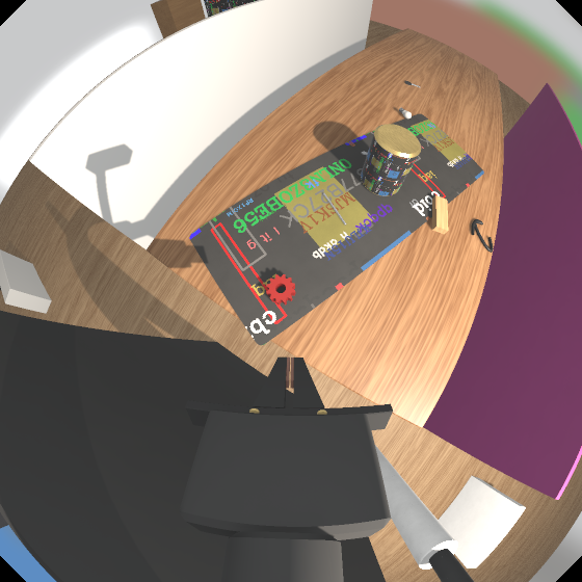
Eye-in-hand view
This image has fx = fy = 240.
> Judging from the image, how far is the block near <440, 214> from the spot at <312, 62>?
36.6 inches
> Tell me the distance between the spot at <95, 152> and the can near <389, 159>.
21.7 inches
> Find the depth of the can near <389, 159>.
11.5 inches
